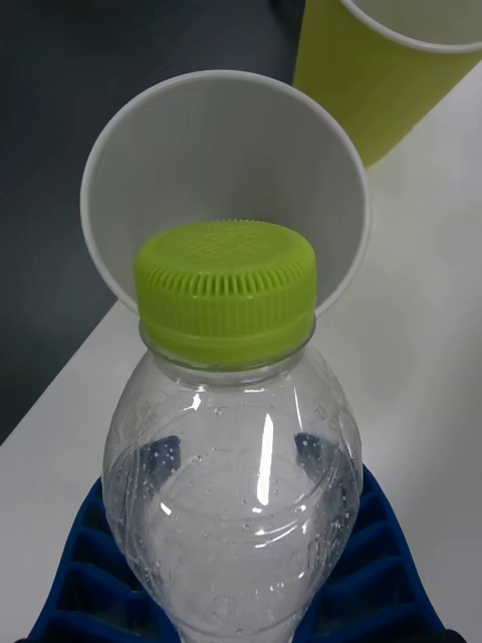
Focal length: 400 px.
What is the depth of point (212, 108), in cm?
32.1
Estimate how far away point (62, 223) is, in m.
0.804
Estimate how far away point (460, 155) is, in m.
0.564
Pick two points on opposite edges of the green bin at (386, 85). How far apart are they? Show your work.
Real size ≈ 18.0 cm
Edge pixels: (293, 83), (458, 83)
Apparent size = 458 - 293 = 165 px
